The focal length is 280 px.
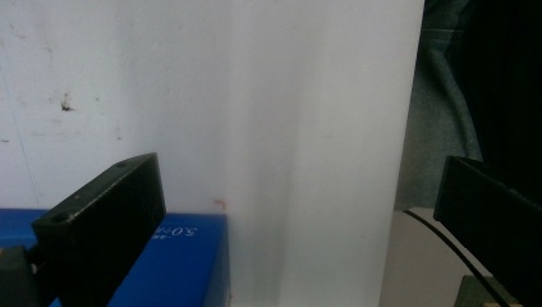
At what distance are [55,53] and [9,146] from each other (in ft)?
0.277

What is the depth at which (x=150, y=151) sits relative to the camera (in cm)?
21.6

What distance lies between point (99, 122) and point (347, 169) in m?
0.196

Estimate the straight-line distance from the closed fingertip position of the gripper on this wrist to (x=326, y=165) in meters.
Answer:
0.114

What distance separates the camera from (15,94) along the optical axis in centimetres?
20.3

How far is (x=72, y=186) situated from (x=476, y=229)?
0.864ft

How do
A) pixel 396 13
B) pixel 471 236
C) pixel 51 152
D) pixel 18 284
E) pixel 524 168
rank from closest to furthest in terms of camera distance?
pixel 18 284
pixel 471 236
pixel 396 13
pixel 51 152
pixel 524 168

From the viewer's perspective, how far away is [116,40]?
0.193m

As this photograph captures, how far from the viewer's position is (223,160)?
0.719 ft

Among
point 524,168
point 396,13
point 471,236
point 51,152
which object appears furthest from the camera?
point 524,168

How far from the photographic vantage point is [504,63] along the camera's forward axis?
0.261 m

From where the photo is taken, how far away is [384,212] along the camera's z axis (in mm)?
235

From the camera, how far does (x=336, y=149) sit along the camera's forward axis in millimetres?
218

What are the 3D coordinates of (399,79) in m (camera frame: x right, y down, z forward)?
(0.094, -0.054, 0.204)

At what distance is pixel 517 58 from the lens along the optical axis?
252 millimetres

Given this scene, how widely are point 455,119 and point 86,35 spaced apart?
0.347m

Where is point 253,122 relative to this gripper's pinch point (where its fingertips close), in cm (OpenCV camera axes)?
(-2.3, -3.1, 9.8)

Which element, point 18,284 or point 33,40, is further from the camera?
point 33,40

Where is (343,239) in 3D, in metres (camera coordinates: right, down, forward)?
(0.063, 0.075, 0.241)

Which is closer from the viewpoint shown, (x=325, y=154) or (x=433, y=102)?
(x=325, y=154)

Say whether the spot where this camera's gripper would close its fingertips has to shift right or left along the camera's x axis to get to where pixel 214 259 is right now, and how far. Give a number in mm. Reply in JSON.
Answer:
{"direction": "left", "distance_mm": 47}

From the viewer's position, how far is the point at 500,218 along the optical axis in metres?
0.072

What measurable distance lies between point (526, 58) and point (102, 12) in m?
0.349

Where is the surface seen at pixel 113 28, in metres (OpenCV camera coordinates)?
(-0.110, -0.087, 0.191)

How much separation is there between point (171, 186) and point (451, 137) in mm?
287

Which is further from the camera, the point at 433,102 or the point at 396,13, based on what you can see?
the point at 433,102

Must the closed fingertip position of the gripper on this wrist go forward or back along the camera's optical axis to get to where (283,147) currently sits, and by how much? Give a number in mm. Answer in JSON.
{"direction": "forward", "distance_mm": 104}
